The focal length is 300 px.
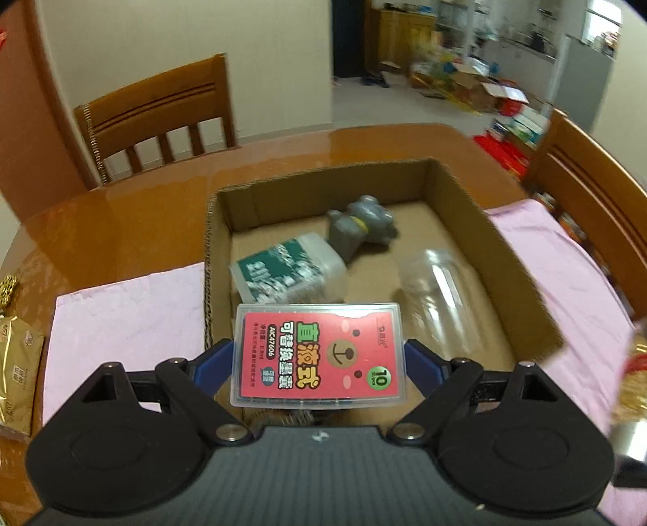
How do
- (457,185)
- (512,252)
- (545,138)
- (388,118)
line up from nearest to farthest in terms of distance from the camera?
(512,252) < (457,185) < (545,138) < (388,118)

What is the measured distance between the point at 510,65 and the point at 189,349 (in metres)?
4.869

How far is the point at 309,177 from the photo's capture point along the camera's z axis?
0.986 feet

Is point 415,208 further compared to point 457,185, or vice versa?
point 415,208

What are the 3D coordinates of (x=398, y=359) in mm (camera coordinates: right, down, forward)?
(37, 41, 133)

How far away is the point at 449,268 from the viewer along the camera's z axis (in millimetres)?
225

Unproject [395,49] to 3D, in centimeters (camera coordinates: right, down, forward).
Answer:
(88.9, -260.1, 274.3)

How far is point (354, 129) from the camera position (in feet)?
1.656

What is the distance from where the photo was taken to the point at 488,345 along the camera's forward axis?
9.35 inches

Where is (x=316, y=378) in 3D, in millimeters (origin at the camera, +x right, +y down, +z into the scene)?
(-2, 48, 130)

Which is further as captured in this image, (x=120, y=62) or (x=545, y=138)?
(x=120, y=62)

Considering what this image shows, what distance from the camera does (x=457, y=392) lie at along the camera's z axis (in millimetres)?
79

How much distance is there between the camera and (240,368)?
5.18 inches

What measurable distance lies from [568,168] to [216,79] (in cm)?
75.6

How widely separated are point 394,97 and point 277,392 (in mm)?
3070

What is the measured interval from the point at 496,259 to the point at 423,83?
11.019 ft

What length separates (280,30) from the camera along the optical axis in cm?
136.1

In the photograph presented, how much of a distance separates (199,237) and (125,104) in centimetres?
49.1

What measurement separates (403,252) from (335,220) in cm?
8.3

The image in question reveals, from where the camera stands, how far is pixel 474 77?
2.275 meters

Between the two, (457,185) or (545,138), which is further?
(545,138)

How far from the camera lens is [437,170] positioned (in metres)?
0.312

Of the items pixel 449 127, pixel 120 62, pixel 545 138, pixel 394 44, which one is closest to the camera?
pixel 545 138
